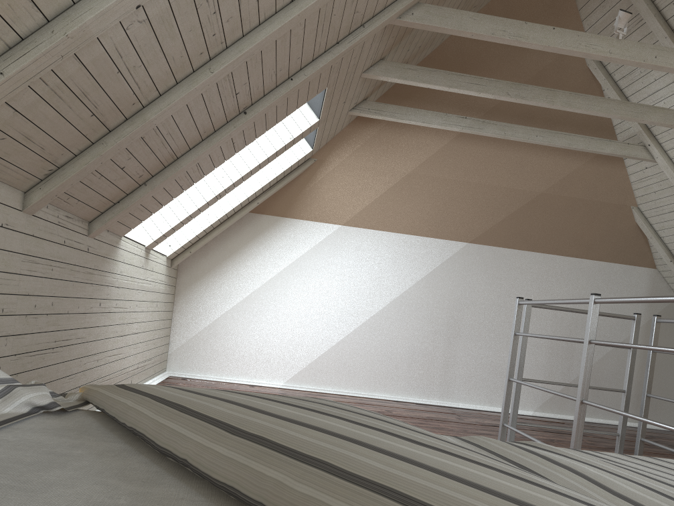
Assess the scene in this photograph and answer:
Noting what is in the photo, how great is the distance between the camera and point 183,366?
4.37 m

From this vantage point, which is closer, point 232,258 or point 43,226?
point 43,226

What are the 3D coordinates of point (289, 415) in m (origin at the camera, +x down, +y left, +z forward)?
(0.15, 0.04, 0.54)

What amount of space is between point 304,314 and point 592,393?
2.42 meters

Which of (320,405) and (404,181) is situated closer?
(320,405)

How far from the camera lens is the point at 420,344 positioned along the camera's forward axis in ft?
15.0

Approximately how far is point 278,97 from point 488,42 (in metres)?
2.00

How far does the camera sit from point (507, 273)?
4.68 m

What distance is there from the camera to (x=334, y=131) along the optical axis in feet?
13.3

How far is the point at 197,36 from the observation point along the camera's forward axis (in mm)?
1677

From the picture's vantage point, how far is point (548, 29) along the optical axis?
8.86ft

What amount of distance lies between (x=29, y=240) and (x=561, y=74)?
3455 mm

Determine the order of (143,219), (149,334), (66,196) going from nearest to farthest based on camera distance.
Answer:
(66,196), (143,219), (149,334)

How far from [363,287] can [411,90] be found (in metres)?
1.45

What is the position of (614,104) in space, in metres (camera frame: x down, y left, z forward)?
(-0.80, -1.52, 3.35)

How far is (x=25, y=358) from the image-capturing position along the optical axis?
6.05ft

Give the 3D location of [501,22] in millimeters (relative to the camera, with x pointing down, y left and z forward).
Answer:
(-980, -708, 2681)

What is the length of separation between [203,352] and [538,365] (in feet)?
8.67

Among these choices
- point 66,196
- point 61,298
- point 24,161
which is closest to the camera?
point 24,161

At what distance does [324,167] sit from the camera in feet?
14.3

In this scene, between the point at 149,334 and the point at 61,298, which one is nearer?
the point at 61,298

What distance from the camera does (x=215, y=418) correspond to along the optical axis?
0.55 meters

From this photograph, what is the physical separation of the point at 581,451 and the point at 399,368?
378 centimetres
